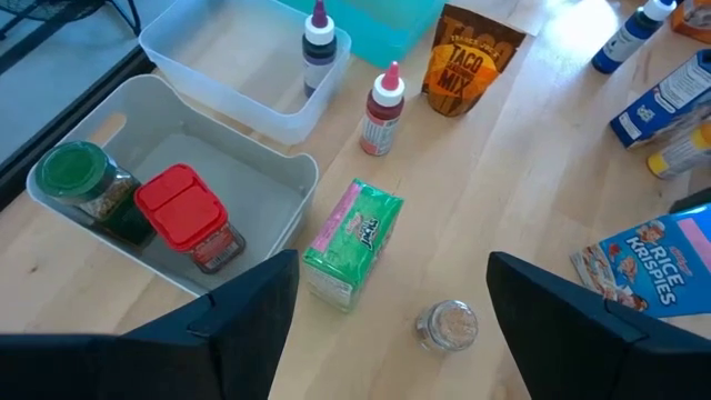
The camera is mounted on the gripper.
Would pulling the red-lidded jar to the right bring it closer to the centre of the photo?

yes

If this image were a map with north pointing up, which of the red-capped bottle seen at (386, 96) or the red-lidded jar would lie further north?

the red-capped bottle

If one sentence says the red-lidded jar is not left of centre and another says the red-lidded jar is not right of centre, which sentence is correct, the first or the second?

the second

